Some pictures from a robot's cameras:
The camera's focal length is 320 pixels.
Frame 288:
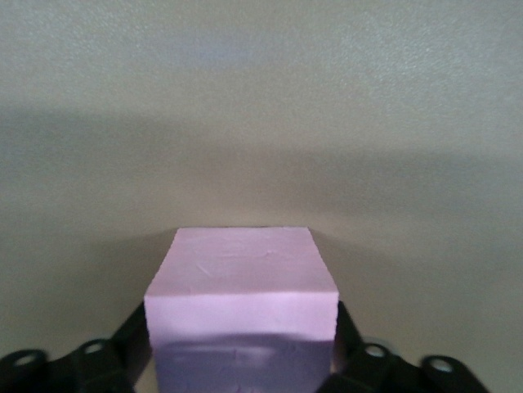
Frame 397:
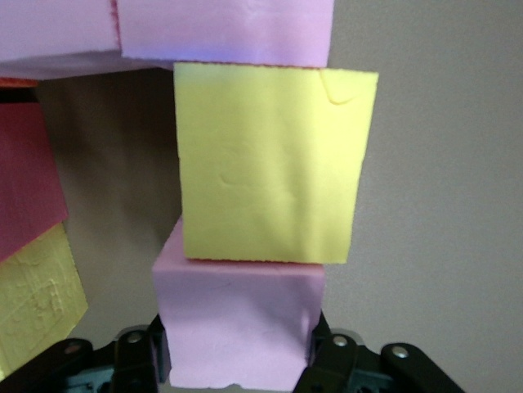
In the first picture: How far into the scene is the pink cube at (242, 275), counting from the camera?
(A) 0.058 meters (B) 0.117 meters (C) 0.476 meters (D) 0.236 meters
(B)
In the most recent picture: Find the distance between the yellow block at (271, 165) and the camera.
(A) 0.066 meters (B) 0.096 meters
(B)
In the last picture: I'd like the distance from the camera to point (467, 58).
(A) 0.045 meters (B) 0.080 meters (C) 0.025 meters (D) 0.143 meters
(D)
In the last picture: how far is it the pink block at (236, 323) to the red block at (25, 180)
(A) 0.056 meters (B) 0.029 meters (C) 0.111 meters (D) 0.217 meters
(C)
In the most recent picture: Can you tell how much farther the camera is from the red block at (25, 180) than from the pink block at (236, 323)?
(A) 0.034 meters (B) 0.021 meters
(B)
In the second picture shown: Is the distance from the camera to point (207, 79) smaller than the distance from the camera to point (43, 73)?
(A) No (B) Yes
(B)
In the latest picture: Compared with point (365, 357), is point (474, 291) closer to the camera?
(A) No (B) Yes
(A)
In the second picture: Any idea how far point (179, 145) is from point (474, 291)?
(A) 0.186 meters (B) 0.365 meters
(A)
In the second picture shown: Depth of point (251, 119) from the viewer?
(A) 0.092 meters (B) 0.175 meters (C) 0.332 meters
(A)
